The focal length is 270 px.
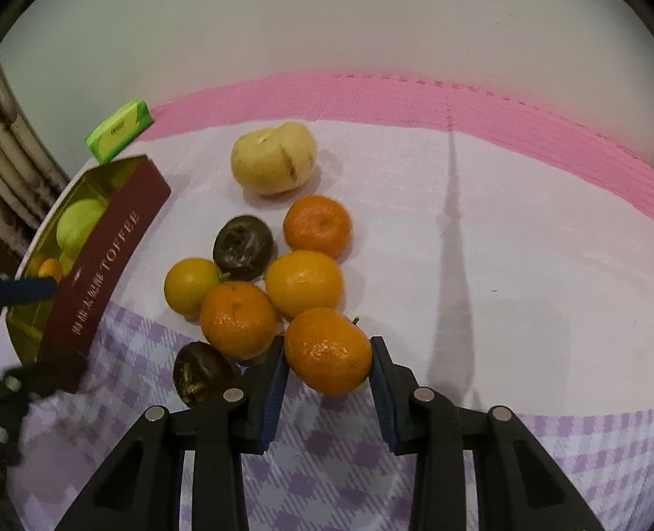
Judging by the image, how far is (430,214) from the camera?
18.0cm

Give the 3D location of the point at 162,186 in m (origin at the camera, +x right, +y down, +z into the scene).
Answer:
(-0.164, -0.080, 0.225)

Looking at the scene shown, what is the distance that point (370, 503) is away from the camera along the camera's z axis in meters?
0.09

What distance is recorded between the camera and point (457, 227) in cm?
17.0

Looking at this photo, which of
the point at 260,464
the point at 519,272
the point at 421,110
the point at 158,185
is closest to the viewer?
the point at 260,464

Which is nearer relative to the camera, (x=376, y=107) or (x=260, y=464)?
(x=260, y=464)

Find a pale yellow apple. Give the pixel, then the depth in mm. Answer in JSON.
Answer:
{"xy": [274, 159], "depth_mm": 170}

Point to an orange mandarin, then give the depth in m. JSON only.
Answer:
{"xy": [327, 351], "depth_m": 0.087}

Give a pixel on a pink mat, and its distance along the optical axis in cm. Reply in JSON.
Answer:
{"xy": [417, 98], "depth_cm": 27.6}

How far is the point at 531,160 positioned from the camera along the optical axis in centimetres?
20.5

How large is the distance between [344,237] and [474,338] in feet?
0.31

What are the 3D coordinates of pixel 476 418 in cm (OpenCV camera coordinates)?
(4.5, 4.5, 6.1)

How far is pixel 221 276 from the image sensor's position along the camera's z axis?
152mm

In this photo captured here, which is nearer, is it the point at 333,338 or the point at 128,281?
the point at 333,338

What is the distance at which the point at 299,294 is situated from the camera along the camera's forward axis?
0.423ft

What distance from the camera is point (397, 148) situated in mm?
224

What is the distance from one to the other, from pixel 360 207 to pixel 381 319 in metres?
0.09

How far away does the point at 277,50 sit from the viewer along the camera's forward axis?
1.032 ft

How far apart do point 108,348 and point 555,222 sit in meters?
0.38

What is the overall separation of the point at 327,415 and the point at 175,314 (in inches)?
4.74
